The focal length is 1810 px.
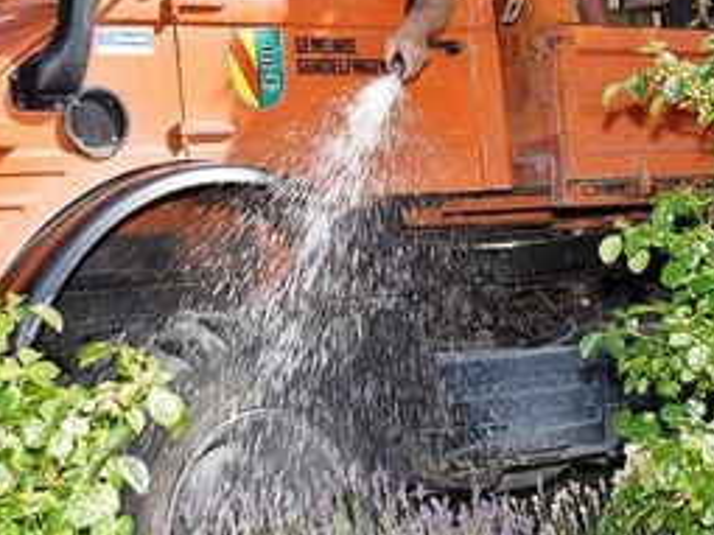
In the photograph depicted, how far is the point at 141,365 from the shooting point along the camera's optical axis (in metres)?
3.07

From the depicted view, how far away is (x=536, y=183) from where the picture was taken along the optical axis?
204 inches

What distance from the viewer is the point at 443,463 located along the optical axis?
16.2ft

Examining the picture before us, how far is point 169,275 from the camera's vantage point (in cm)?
456

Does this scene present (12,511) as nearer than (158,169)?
Yes

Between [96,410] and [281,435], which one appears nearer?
[96,410]

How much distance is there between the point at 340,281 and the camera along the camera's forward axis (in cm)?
485

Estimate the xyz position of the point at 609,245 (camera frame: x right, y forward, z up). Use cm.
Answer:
(52, 373, 5)

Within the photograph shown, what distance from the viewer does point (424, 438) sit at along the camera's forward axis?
4.91m

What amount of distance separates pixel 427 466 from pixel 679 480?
49.9 inches

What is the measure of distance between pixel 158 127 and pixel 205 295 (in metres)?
0.44

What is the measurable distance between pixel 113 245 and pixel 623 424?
4.52 feet

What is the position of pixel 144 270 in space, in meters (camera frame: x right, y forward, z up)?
(-0.53, 4.52, -0.01)

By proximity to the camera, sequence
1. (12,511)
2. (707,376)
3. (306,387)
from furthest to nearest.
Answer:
(306,387)
(707,376)
(12,511)

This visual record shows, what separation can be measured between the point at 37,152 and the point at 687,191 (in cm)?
155

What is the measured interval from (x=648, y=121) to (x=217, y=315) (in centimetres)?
156

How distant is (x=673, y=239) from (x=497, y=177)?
4.70 ft

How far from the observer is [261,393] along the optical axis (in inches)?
177

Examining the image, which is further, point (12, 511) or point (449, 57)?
point (449, 57)

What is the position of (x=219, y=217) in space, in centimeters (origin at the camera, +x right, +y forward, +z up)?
(-35, 463, 13)

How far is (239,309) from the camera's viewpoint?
4.60 m

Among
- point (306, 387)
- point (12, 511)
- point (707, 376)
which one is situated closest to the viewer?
point (12, 511)

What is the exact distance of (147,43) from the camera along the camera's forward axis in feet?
14.9
